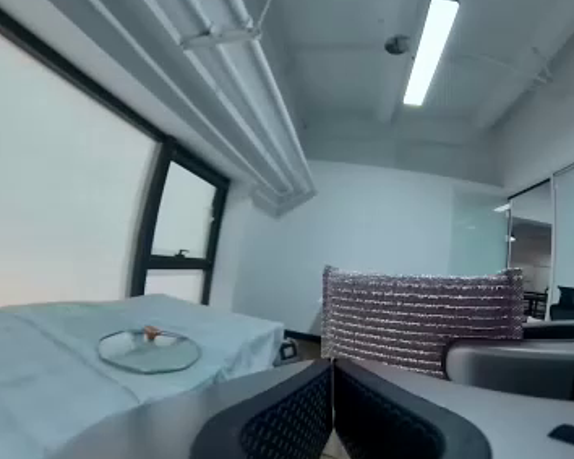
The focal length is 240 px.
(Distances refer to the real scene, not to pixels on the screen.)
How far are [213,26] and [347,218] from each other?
255.1cm

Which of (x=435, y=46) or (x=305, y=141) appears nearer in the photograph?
(x=435, y=46)

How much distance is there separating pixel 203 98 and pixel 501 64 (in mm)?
2823

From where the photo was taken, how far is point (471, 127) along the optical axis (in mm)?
2862

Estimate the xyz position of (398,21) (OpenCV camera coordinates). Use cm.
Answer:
(91.9, -191.0, 168.9)

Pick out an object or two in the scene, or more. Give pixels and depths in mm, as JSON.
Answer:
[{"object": "lid", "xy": [149, 349], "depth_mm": 679}]

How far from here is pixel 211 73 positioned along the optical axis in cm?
125.4

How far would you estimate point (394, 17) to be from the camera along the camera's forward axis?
5.428 feet

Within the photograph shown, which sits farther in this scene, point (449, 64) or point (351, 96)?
point (351, 96)

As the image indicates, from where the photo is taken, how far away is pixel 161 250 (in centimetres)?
185.5

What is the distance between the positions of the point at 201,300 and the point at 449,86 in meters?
3.66

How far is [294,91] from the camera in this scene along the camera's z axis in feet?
9.64

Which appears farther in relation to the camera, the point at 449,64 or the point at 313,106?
the point at 313,106

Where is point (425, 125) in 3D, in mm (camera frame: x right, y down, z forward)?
(1955, -1539, 3039)

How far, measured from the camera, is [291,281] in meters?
3.12

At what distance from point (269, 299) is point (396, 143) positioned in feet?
9.00

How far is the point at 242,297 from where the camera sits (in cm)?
264.4

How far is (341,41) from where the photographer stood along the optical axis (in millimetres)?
2101
